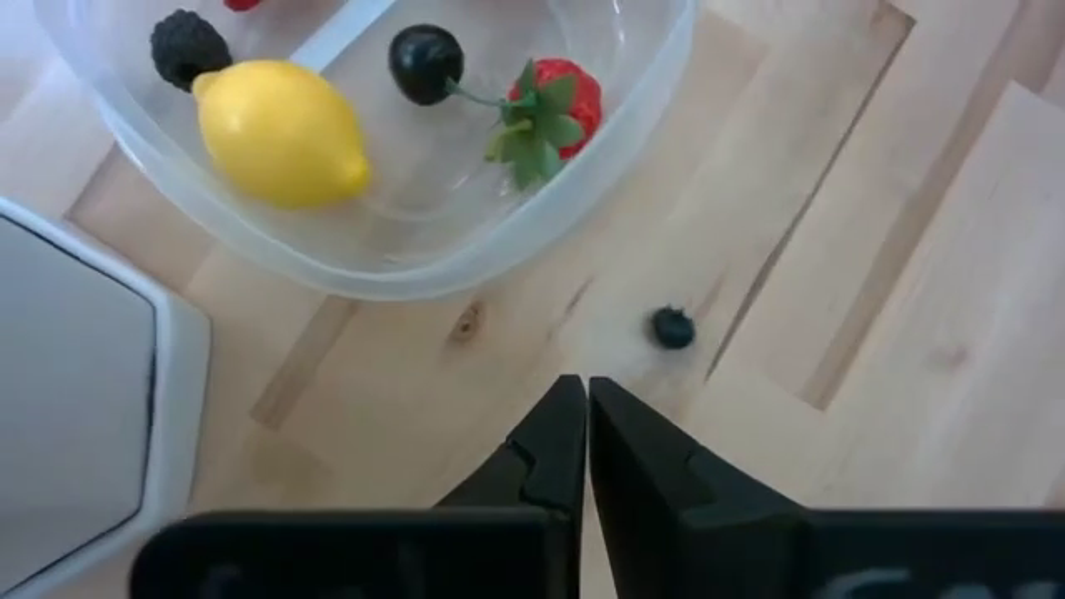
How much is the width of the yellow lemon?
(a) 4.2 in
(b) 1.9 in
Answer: b
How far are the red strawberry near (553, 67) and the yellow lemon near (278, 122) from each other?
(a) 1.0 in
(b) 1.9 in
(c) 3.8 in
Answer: c
